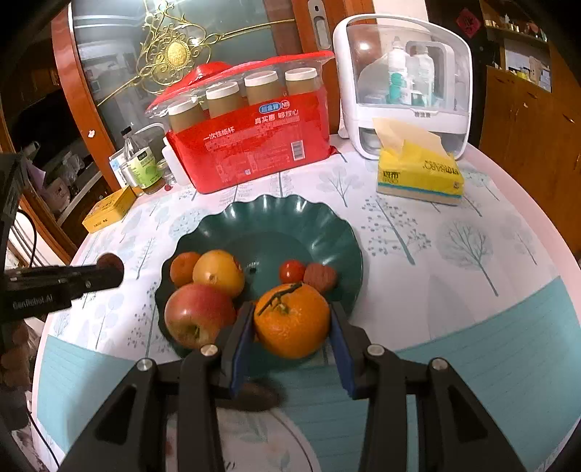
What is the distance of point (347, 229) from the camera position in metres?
0.238

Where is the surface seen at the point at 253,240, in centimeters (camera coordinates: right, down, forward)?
(-4.9, -1.3, 28.5)

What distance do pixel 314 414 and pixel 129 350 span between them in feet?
0.775

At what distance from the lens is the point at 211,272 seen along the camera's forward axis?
20.3 cm

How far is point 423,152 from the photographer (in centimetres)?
25.7

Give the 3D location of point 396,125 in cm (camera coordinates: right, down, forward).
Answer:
(16.4, -19.5, 27.9)

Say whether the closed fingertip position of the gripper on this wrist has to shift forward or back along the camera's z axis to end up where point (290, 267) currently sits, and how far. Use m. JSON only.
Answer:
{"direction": "forward", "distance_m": 0.086}

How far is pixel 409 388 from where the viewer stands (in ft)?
0.209

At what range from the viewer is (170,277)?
234 millimetres

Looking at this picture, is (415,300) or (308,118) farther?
(308,118)

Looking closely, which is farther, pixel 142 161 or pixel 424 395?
pixel 142 161

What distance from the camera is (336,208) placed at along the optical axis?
1.003 feet

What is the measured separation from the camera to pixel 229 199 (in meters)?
0.377

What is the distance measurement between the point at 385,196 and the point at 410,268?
132mm

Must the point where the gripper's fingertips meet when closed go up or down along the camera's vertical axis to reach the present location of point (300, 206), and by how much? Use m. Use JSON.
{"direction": "up", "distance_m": 0.095}

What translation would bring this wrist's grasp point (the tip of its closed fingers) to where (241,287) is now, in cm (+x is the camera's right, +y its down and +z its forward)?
(-5.2, 0.1, 9.2)

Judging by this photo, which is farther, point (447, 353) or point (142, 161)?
point (142, 161)

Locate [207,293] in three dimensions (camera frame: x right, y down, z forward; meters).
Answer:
(-0.069, 0.036, 0.173)

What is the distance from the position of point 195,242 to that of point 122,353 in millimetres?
191

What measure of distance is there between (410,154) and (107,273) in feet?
1.238

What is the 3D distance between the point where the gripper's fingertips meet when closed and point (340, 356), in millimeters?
48

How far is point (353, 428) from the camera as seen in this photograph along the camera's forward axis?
13.1 centimetres

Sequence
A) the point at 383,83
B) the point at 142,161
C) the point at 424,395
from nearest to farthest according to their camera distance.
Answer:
1. the point at 424,395
2. the point at 383,83
3. the point at 142,161

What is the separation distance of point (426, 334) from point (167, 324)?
9.18 inches

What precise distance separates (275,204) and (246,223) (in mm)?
49

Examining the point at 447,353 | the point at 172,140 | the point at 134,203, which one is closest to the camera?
the point at 447,353

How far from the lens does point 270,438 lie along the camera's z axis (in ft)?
0.449
